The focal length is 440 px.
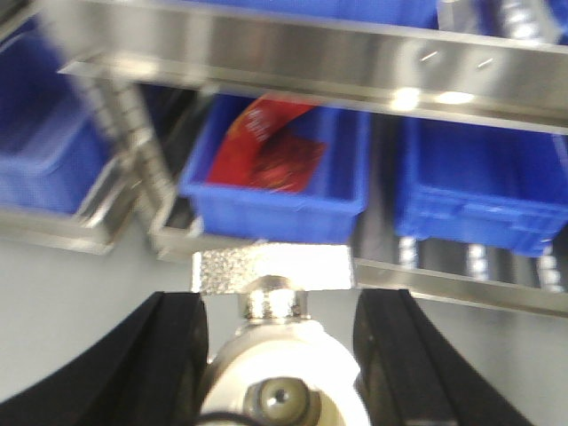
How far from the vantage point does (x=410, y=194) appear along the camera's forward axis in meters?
0.89

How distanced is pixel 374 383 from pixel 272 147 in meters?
0.94

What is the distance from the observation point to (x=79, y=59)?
555 millimetres

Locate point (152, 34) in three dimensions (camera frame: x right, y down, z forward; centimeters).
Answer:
(-14.1, -18.7, 51.8)

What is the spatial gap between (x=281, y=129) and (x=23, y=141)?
24.76 inches

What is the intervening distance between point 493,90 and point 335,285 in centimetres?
42.6

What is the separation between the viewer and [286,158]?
1.01 m

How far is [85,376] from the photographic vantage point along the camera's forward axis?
0.08 meters

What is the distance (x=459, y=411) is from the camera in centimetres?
7.3

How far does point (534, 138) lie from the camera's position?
0.97 m

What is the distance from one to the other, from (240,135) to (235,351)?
876mm

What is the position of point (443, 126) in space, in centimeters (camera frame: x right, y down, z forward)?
(40.4, -15.8, 104.3)

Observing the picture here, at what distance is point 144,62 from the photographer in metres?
0.55

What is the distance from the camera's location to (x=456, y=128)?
103.9 centimetres

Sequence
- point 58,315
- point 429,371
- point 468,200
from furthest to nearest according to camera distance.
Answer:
point 58,315 → point 468,200 → point 429,371

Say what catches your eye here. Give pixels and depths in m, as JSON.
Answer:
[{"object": "valve", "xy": [283, 364], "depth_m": 0.107}]

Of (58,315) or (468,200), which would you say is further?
(58,315)

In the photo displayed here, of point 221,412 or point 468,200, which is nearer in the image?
point 221,412
